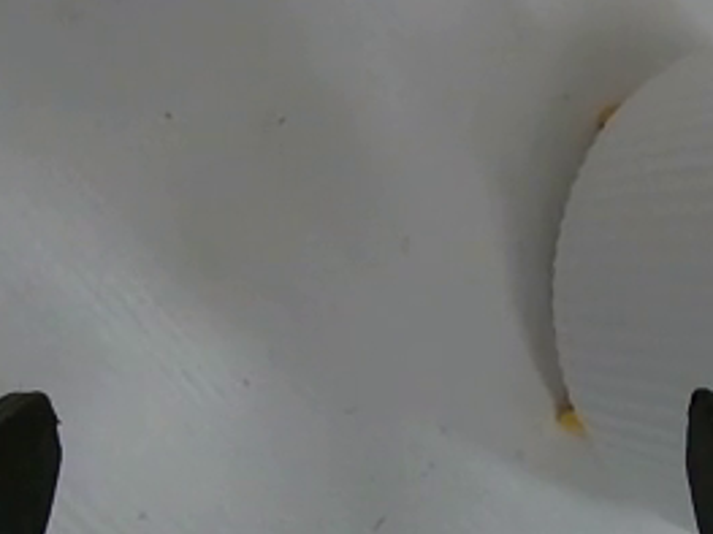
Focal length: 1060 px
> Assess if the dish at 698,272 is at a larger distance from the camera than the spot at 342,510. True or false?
false
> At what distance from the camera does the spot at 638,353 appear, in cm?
24.7
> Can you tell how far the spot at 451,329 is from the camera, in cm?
28.5
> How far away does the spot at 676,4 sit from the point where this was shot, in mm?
323
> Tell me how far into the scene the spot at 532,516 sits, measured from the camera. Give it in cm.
29.9
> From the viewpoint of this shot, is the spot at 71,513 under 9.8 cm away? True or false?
false
